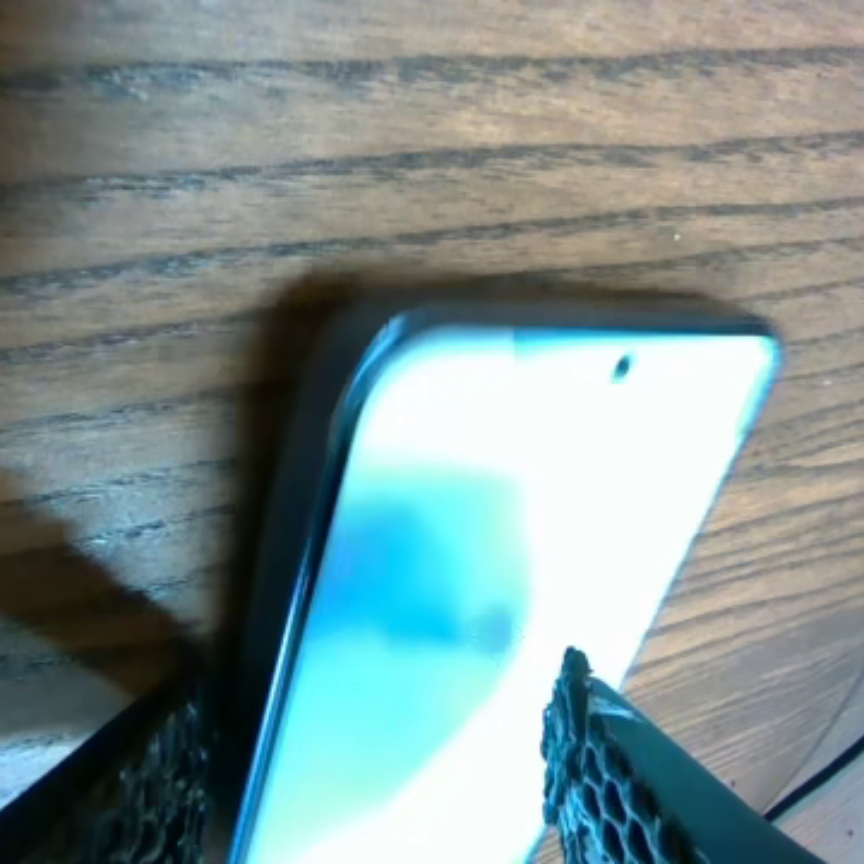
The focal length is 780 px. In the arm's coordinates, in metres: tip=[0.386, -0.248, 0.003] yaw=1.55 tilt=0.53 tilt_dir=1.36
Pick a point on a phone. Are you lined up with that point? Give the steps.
Phone: at (519, 430)
Where the gripper would land: (361, 677)
Offset right in the picture ≈ 0.020 m
Offset up in the picture ≈ 0.031 m
Picture right, in the arm's axes = (cos(yaw), sin(yaw)) = (cos(1.55), sin(1.55)) = (0.021, 1.000)
Picture up, in the arm's axes = (-sin(yaw), cos(yaw)) = (-1.000, 0.021)
Move = offset right × picture right + offset up × picture up = 0.020 × (0.021, 1.000) + 0.031 × (-1.000, 0.021) = (-0.031, 0.021) m
Target = tip + move = (0.386, -0.248) + (-0.031, 0.021) = (0.355, -0.227) m
Distance to move = √((-0.031)² + 0.021²) = 0.037 m
Lined up (within 0.02 m)? 0.037 ≥ 0.02, so no
